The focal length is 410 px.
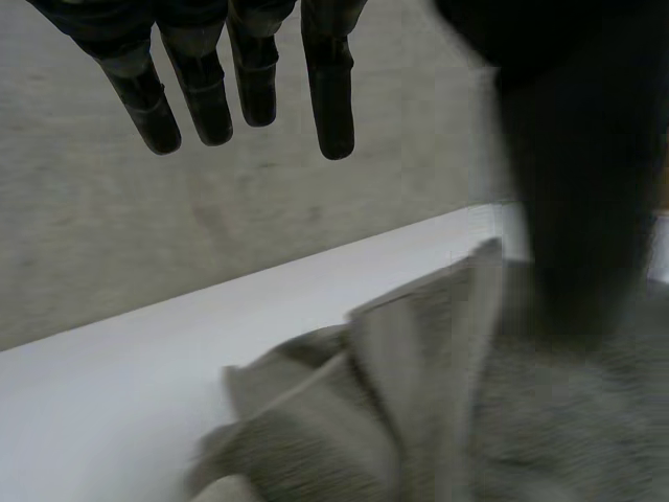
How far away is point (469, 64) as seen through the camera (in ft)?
2.927

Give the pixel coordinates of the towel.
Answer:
(439, 408)

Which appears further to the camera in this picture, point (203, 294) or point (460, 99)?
point (460, 99)

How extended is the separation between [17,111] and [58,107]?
4.2 cm

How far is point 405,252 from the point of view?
0.696 metres

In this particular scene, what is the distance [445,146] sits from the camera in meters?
0.885

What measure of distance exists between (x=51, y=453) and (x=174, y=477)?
11.5 cm

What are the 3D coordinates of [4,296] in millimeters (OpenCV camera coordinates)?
(-410, 52, 504)

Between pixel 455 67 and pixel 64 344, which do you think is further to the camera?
pixel 455 67

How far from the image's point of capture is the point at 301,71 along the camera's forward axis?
2.220 feet

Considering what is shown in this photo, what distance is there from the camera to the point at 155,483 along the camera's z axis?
28.9 cm

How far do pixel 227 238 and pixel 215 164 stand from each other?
11.5 centimetres

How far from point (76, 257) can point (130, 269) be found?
67mm

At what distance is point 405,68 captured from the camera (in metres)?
0.797

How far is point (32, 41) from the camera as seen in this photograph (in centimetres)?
48.7

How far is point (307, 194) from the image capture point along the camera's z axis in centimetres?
71.7

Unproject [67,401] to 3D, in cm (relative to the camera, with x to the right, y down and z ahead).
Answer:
(-25.6, 14.0, 38.8)
